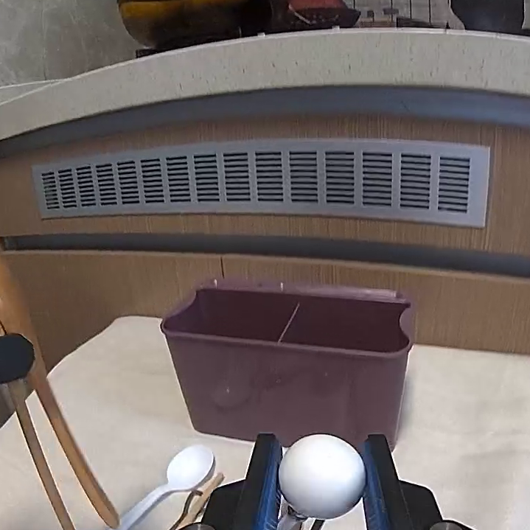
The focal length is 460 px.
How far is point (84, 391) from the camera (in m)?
0.440
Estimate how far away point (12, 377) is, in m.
0.155
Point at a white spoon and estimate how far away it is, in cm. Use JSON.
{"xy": [175, 483], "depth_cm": 33.4}
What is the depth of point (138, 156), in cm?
48.4
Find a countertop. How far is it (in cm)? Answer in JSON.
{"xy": [323, 65], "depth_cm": 36.6}
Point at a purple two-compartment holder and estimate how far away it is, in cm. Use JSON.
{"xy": [294, 374], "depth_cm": 32.4}
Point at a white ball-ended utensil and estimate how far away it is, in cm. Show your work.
Location: (320, 476)
Edge pixels: (318, 519), (325, 434)
Apparent span = sqrt((325 - 318)**2 + (519 - 434)**2) = 85 px
Actual span ~ 2.1 cm
Depth = focal length * actual span / apparent span = 460 * 2.1 / 85 = 11.4 cm
